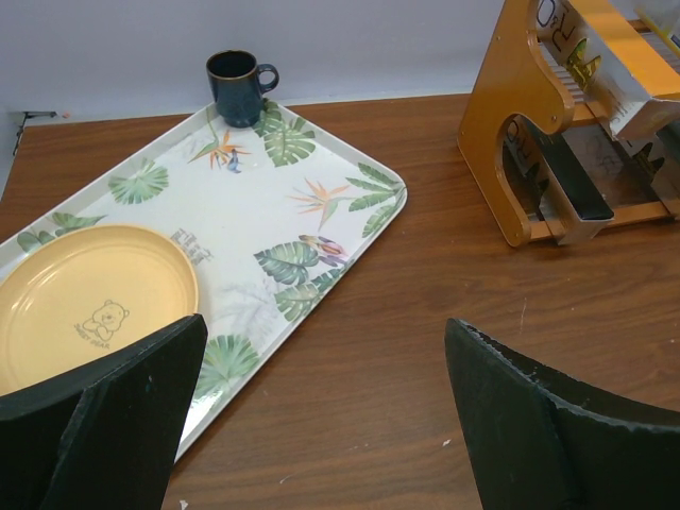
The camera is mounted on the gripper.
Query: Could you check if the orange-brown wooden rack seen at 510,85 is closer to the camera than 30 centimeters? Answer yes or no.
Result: No.
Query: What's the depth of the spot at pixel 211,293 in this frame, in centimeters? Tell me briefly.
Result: The spot at pixel 211,293 lies at roughly 43.1 centimeters from the camera.
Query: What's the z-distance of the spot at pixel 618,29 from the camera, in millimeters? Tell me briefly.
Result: The camera is separated from the spot at pixel 618,29 by 365 millimeters.
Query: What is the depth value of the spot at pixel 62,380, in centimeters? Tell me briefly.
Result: Measured from the camera, the spot at pixel 62,380 is 8.8 centimeters away.
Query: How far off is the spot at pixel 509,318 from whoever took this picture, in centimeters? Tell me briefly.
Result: The spot at pixel 509,318 has a depth from the camera of 44.2 centimeters.
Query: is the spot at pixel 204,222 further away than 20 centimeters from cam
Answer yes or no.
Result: Yes.
